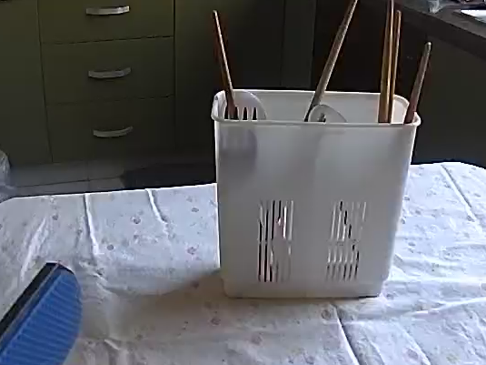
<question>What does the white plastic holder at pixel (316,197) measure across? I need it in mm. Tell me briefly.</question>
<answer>roughly 135 millimeters</answer>
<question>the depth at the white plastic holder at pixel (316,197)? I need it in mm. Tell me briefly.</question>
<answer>399 millimeters or so.</answer>
